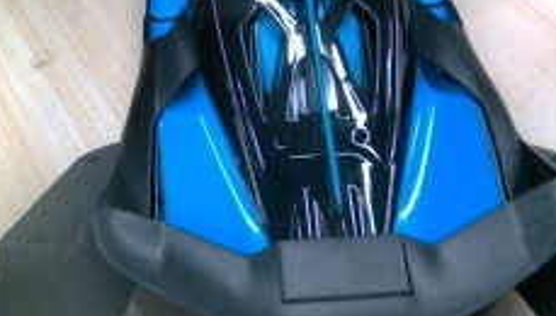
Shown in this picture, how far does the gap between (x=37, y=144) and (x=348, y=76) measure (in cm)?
7.8

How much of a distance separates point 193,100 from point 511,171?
0.047 metres

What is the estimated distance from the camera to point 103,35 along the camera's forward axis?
0.441 ft

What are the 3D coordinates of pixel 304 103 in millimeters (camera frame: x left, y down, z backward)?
(-4, -8, -76)

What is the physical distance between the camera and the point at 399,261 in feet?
0.205

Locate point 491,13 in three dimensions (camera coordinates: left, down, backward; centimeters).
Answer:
(-5.6, -3.8, -13.7)

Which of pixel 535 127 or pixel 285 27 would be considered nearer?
pixel 285 27

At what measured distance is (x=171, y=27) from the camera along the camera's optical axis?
86 millimetres

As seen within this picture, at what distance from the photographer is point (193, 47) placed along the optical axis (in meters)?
0.081

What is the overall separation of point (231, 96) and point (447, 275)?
0.038 m

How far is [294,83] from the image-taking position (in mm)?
77

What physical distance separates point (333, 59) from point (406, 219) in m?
0.026

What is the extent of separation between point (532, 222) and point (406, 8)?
3.8 centimetres

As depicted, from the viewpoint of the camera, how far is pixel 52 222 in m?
0.067

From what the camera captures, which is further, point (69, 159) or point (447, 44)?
point (69, 159)

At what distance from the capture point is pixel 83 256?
0.221 ft

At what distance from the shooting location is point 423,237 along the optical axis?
0.231ft

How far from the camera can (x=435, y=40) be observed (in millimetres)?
84

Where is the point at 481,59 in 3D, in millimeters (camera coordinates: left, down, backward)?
(-50, -24, -130)

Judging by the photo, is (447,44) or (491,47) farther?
(491,47)

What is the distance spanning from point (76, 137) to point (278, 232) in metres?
0.069
